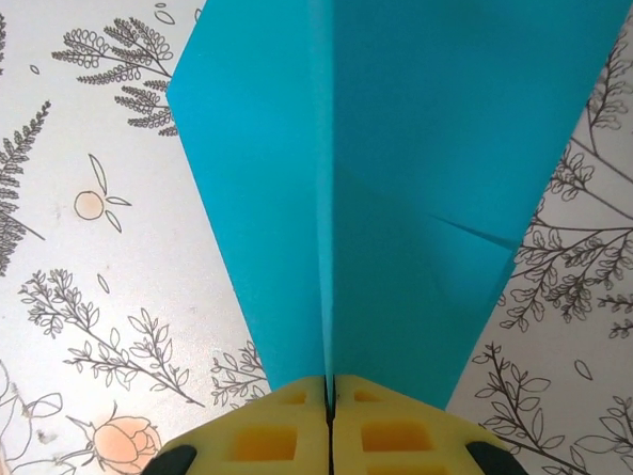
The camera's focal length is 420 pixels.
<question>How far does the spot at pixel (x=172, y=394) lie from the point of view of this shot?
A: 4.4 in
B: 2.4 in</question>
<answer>A</answer>
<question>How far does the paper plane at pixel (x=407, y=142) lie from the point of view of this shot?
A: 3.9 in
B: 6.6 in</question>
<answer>A</answer>
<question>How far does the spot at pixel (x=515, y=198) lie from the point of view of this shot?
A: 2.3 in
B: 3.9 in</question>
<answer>B</answer>
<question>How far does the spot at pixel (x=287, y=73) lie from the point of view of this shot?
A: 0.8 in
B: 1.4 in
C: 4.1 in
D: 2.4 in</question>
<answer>C</answer>
